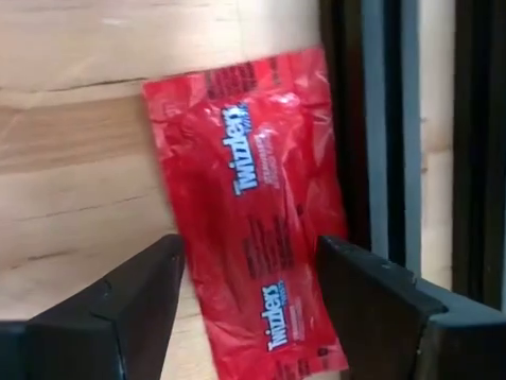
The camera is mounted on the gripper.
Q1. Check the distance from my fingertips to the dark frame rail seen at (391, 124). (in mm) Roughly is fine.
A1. 55 millimeters

